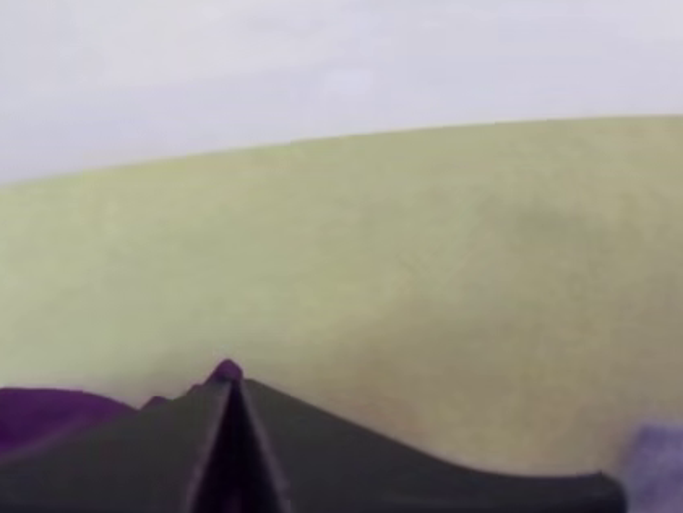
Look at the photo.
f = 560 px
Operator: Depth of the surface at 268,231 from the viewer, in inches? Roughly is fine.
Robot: 7 inches.
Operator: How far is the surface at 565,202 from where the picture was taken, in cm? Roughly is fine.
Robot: 16 centimetres.
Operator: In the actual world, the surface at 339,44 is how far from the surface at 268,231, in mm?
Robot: 167 millimetres.
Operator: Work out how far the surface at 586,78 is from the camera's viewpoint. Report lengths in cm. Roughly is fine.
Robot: 31 centimetres.
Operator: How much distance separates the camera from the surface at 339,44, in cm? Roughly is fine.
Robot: 30 centimetres.
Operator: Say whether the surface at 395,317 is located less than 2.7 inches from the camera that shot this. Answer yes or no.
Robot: No.
